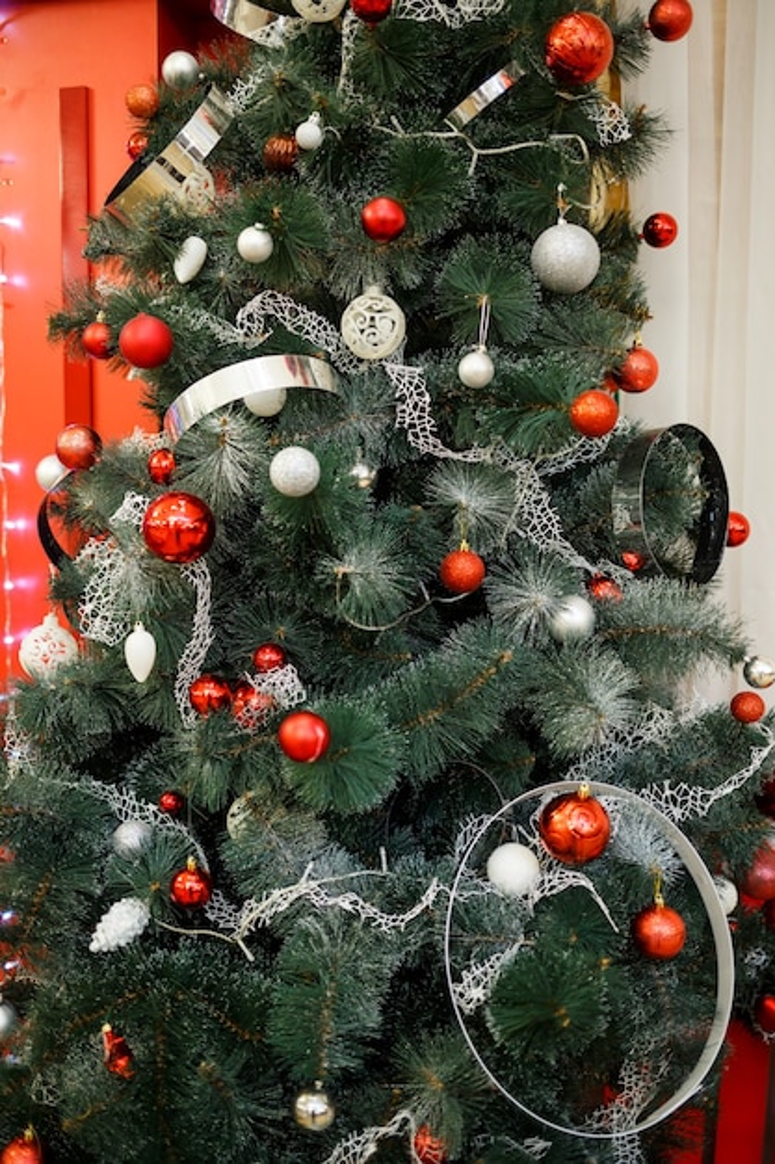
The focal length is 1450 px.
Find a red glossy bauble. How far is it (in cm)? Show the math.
Location: (575, 828)
Edge pixels: (565, 793), (584, 863)
Size in pixels = √((584 - 565)² + (863 - 793)²) = 73 px
Physical size ≈ 7.8 cm
Depth = focal length · physical size / size in pixels = 1450 · 7.8 / 73 = 154.9 cm
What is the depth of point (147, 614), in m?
1.798
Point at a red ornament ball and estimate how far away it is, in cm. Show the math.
Location: (578, 49)
Edge pixels: (564, 84), (593, 13)
Size in pixels = √((593 - 564)² + (84 - 13)²) = 77 px
Physical size ≈ 8.9 cm
Depth = focal length · physical size / size in pixels = 1450 · 8.9 / 77 = 167.6 cm
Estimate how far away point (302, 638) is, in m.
1.853
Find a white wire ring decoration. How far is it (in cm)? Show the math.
Location: (716, 934)
Edge pixels: (575, 785), (656, 1124)
Size in pixels = √((656 - 575)² + (1124 - 785)²) = 349 px
Physical size ≈ 38.7 cm
Depth = focal length · physical size / size in pixels = 1450 · 38.7 / 349 = 160.8 cm
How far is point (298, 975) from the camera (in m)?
1.594
